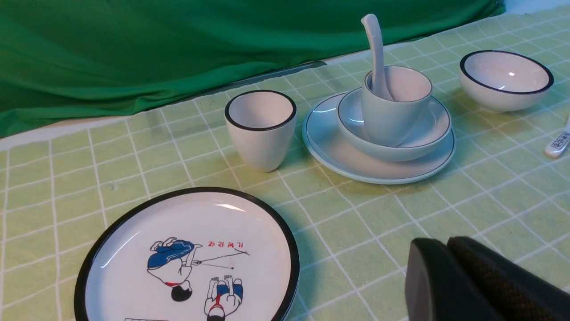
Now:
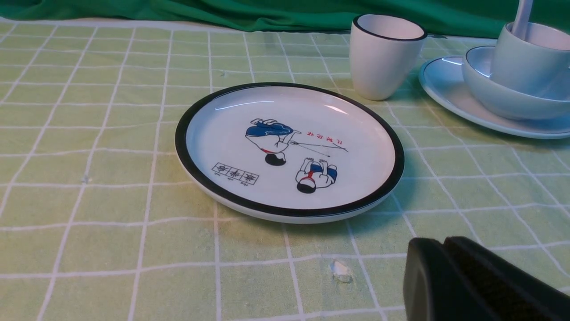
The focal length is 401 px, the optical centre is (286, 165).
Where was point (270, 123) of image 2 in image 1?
[169, 243]
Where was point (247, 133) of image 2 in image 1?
[149, 267]
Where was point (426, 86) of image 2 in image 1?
[310, 148]
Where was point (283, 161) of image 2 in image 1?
[189, 292]
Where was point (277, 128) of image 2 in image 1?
[177, 248]
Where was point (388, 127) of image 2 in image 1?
[278, 217]
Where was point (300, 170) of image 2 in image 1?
[207, 297]
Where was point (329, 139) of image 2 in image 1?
[230, 244]
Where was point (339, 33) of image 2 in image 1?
[222, 90]
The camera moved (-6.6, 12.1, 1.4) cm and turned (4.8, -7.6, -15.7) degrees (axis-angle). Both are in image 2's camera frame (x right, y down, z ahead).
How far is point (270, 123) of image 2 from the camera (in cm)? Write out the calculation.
In image 1: (169, 243)
Lens distortion: small
Corrected for the turn = (169, 243) rotated by (-4.8, 7.6, 15.7) degrees = (202, 248)
Disparity in y = 248 − 123 = 125 px
Pixels from centre = 248 − 165 = 83 px
Depth = (focal length × move down − pixels from centre × move ahead) / disparity = (401 × 12.1 − 83 × 1.4) / 125 = (4852.1 − 116.2) / 125 = 4735.9 / 125 = 37.9 cm
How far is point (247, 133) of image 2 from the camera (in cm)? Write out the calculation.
In image 1: (149, 267)
Lens distortion: small
Corrected for the turn = (149, 267) rotated by (-4.8, 7.6, 15.7) degrees = (177, 265)
Disparity in y = 265 − 133 = 132 px
Pixels from centre = 265 − 165 = 100 px
Depth = (focal length × move down − pixels from centre × move ahead) / disparity = (401 × 12.1 − 100 × 1.4) / 132 = (4852.1 − 140) / 132 = 4712.1 / 132 = 35.7 cm
